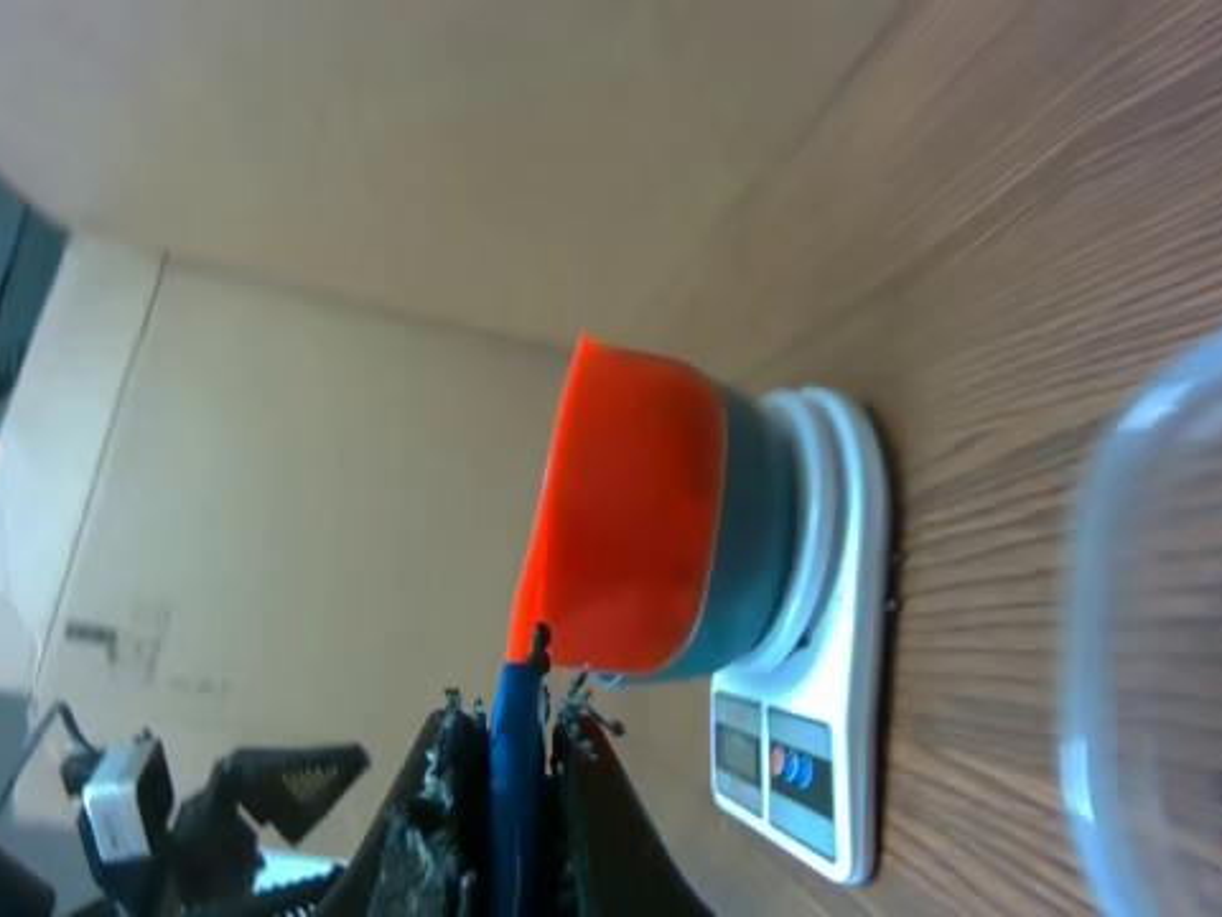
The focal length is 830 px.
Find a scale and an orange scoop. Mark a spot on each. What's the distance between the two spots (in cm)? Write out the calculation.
Scale: pixel (793, 696), depth: about 38.3 cm
Orange scoop: pixel (617, 561), depth: about 32.7 cm
Offset across the image: about 11.2 cm
Depth offset = 38.3 - 32.7 = 5.6 cm
Total distance = sqrt(offset across the image^2 + depth offset^2) = sqrt(11.2^2 + 5.6^2) = 12.5 cm
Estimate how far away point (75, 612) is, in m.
1.112
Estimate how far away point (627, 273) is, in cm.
88.0
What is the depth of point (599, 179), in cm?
69.1
